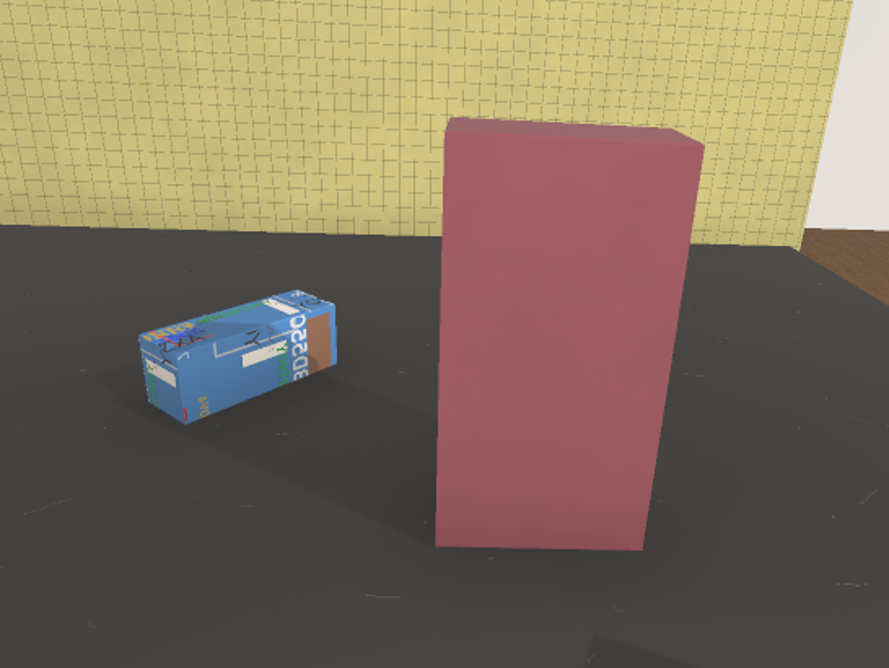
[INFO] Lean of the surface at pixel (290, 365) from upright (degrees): 0
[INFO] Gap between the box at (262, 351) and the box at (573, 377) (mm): 136
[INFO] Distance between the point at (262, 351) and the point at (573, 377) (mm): 209
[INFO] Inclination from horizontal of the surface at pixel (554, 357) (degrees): 90
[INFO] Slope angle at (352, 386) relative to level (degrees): 0
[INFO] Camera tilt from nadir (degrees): 67
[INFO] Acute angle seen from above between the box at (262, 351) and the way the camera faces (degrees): 41
